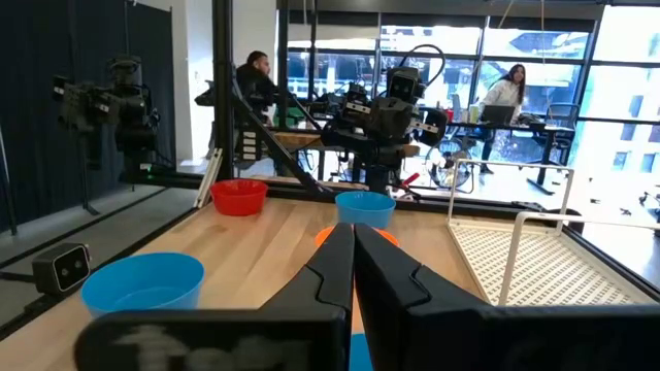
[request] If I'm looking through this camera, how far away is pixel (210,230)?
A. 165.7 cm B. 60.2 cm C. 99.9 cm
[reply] B
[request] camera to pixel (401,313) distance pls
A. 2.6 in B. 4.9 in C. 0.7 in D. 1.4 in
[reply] A
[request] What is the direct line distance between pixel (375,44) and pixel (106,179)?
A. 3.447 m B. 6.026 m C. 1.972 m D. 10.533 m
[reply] A
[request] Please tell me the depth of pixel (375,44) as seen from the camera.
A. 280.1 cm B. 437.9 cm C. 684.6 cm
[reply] B
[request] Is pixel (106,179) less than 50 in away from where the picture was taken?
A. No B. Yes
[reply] A
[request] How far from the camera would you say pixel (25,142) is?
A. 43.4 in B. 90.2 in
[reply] B
